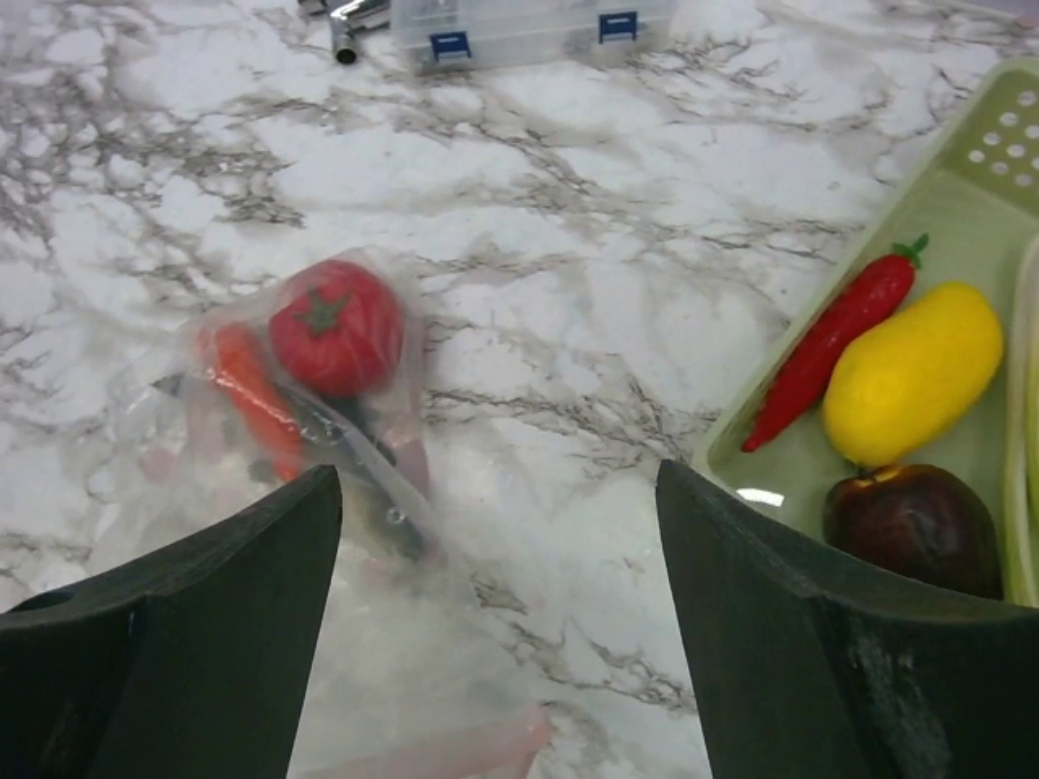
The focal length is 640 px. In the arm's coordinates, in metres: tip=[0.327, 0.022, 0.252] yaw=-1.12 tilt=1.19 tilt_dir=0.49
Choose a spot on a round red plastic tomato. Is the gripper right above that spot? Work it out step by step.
Round red plastic tomato: at (336, 340)
Going straight down, the gripper lands at: (560, 550)
Gap right in the picture ≈ -0.118 m
Gap up in the picture ≈ 0.113 m
Picture right, in the arm's axes = (cos(yaw), sin(yaw)) = (cos(-1.12), sin(-1.12)) = (0.436, -0.900)
Picture up, in the arm's axes = (-sin(yaw), cos(yaw)) = (0.900, 0.436)
Move = gap right * picture right + gap up * picture up = -0.118 * (0.436, -0.900) + 0.113 * (0.900, 0.436) = (0.050, 0.155) m
Target = tip + move = (0.327, 0.022) + (0.050, 0.155) = (0.377, 0.177) m
Length of the move = sqrt(0.050^2 + 0.155^2) = 0.163 m
Lined up (within 0.02 m)? 0.163 >= 0.02, so no
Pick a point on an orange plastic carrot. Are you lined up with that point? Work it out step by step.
Orange plastic carrot: at (239, 374)
Going straight down, the gripper lands at: (560, 550)
Gap right in the picture ≈ -0.182 m
Gap up in the picture ≈ 0.101 m
Picture right, in the arm's axes = (cos(yaw), sin(yaw)) = (cos(-1.12), sin(-1.12)) = (0.436, -0.900)
Picture up, in the arm's axes = (-sin(yaw), cos(yaw)) = (0.900, 0.436)
Move = gap right * picture right + gap up * picture up = -0.182 * (0.436, -0.900) + 0.101 * (0.900, 0.436) = (0.012, 0.208) m
Target = tip + move = (0.327, 0.022) + (0.012, 0.208) = (0.339, 0.230) m
Length of the move = sqrt(0.012^2 + 0.208^2) = 0.208 m
Lined up (within 0.02 m)? 0.208 >= 0.02, so no
